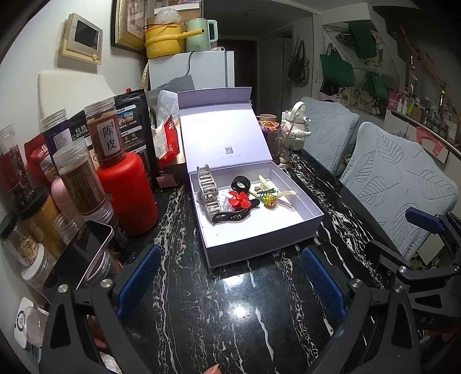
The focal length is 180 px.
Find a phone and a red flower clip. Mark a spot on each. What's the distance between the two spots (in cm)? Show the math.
Phone: at (85, 248), depth ≈ 16.4 cm
Red flower clip: at (241, 201), depth ≈ 36.9 cm
Offset in the image plane ≈ 21.7 cm
Depth offset = 36.9 - 16.4 = 20.5 cm
Straight-line distance = √(offset in the image plane² + depth offset²) = √(21.7² + 20.5²) = 29.9 cm
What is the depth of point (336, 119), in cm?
70.2
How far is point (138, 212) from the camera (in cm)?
30.8
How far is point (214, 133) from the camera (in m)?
0.456
